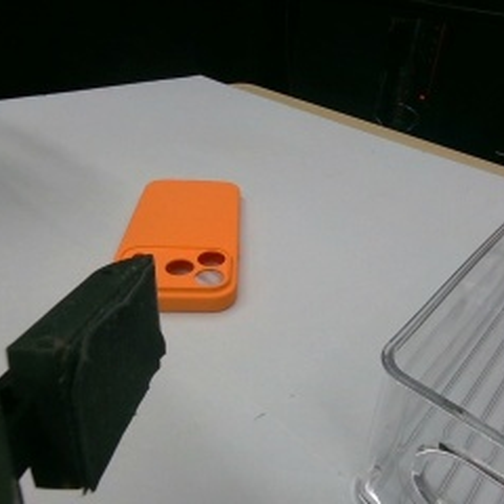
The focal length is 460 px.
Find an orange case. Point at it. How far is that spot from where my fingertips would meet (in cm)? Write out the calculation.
Where the fingertips would meet: at (331, 278), depth ≈ 11.2 cm
Orange case: at (183, 229), depth ≈ 30.6 cm
Forward = object depth - fingertip depth = 30.6 - 11.2 = 19.4 cm
Right of the fingertips ≈ -8.3 cm
Down from the fingertips ≈ -2.1 cm
Distance = √(forward² + right² + down²) = √(19.4² + (-8.3)² + (-2.1)²) = 21.2 cm
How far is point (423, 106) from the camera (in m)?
2.082
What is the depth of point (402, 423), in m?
0.140
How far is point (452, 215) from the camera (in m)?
0.384
